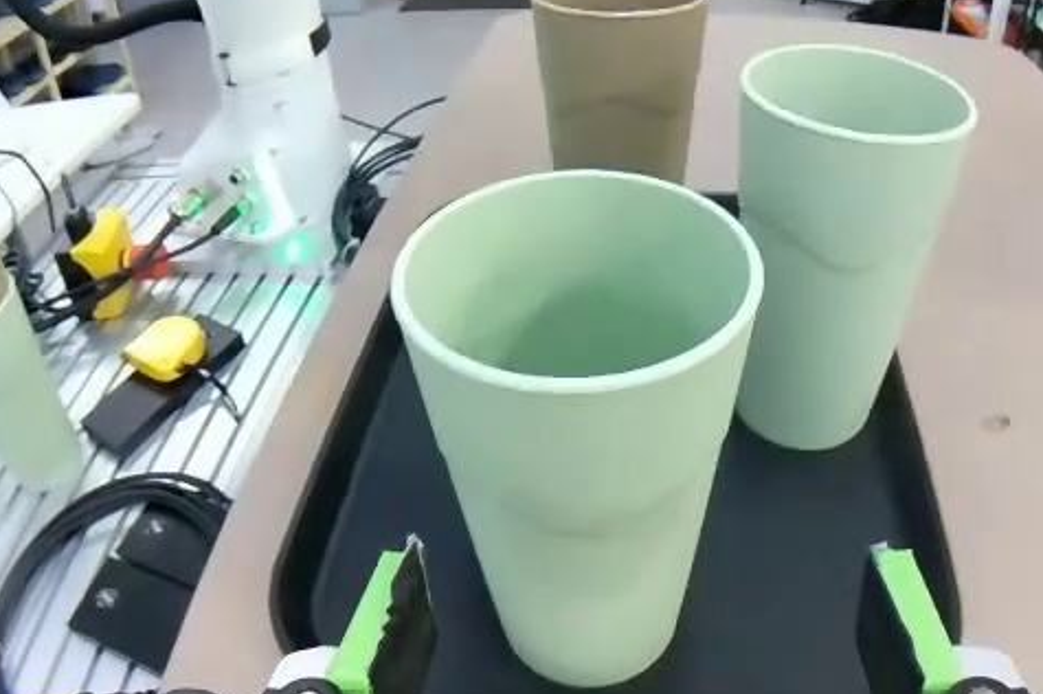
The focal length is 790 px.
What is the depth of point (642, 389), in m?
0.156
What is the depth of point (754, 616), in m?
0.287
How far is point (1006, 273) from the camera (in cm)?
45.9
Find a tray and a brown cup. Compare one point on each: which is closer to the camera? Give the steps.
Tray: at (758, 670), depth ≈ 26.9 cm
Brown cup: at (620, 34), depth ≈ 32.9 cm
Comparison: 26.9 < 32.9
Closer to the camera: tray
